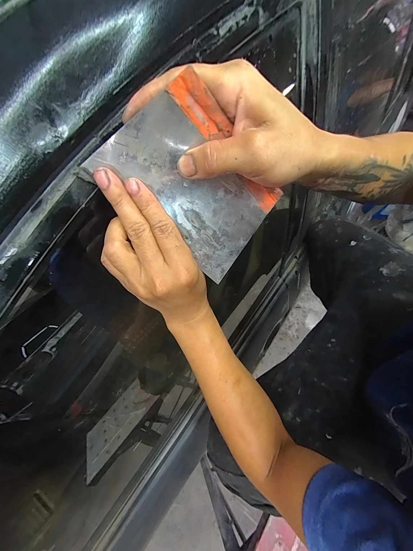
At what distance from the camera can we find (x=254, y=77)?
5.56 inches

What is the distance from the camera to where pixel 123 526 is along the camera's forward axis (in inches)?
16.35

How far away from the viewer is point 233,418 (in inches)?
10.17

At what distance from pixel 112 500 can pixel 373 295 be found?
80.5 centimetres

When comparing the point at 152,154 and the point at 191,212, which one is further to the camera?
the point at 191,212

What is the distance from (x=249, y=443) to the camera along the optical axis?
255 millimetres

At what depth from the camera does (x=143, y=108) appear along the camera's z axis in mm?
146

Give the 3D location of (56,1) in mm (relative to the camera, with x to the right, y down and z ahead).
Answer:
(-96, -176, 142)

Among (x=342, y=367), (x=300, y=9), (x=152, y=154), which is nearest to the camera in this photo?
(x=152, y=154)

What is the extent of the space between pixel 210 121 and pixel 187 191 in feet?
0.17

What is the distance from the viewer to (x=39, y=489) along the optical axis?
50.8cm

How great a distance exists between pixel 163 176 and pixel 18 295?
14.1 centimetres

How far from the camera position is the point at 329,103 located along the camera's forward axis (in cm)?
41.8

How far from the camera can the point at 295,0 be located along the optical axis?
10.56 inches

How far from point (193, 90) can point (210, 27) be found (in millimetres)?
128

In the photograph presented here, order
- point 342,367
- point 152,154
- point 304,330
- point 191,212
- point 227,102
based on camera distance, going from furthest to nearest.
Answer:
point 304,330
point 342,367
point 191,212
point 152,154
point 227,102

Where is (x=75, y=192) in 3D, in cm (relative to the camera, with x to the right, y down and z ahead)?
(-9.9, -6.3, 16.7)

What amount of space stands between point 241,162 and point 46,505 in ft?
2.54

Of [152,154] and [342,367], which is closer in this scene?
[152,154]

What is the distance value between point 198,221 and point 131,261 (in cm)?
6.8

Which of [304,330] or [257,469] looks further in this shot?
[304,330]

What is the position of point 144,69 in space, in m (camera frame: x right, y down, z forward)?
(-0.049, -0.162, 0.174)

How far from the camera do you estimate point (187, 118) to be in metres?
0.15
